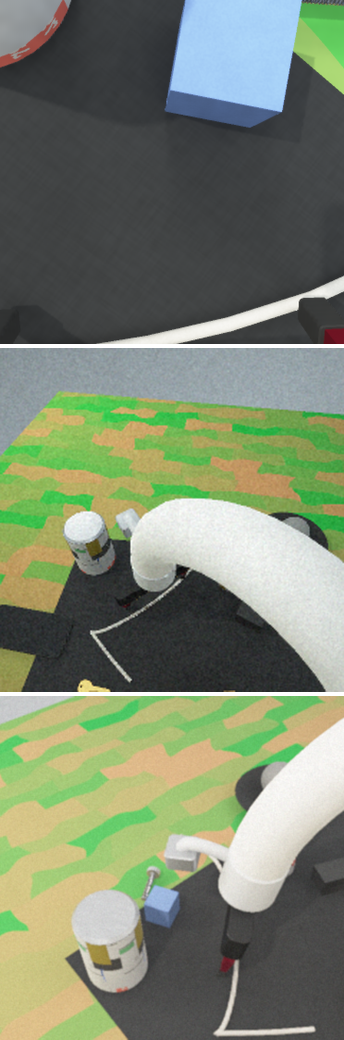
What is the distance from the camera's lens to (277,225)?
0.144 metres

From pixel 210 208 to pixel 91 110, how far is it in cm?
5.9

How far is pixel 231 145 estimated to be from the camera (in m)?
0.143

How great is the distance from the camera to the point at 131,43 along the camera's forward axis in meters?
0.141

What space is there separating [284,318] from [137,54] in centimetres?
12.0

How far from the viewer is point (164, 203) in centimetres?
14.1

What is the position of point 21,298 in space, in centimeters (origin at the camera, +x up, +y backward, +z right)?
(-4.8, -13.7, -5.7)

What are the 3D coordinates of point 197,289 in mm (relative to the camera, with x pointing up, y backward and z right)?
(-47, -141, 10)

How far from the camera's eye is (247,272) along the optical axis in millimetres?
143

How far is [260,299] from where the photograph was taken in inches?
5.62

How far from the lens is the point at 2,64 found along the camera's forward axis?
0.131 metres

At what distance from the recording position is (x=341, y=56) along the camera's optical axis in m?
0.147

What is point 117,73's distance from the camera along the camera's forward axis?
141 millimetres

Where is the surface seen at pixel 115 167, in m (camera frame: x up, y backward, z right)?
(0.001, -0.140, -0.022)
